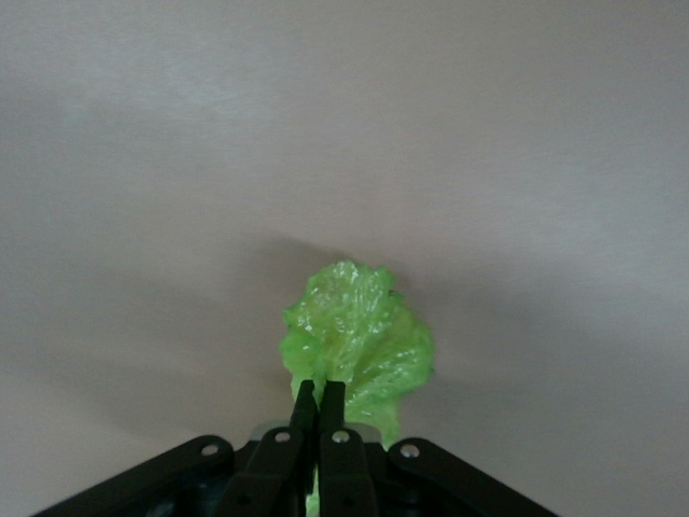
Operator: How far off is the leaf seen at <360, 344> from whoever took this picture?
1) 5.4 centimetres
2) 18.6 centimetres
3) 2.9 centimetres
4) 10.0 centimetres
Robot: 2) 18.6 centimetres
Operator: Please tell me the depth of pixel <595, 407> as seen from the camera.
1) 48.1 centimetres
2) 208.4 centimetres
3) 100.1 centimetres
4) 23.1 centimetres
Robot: 4) 23.1 centimetres
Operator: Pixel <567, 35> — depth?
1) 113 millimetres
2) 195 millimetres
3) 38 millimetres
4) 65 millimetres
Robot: 2) 195 millimetres
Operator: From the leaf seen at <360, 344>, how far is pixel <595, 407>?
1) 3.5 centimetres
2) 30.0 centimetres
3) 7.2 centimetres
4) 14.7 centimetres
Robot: 4) 14.7 centimetres
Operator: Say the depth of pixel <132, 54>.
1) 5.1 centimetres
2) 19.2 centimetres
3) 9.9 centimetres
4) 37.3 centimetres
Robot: 2) 19.2 centimetres
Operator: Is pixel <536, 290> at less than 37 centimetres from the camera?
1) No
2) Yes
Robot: 2) Yes
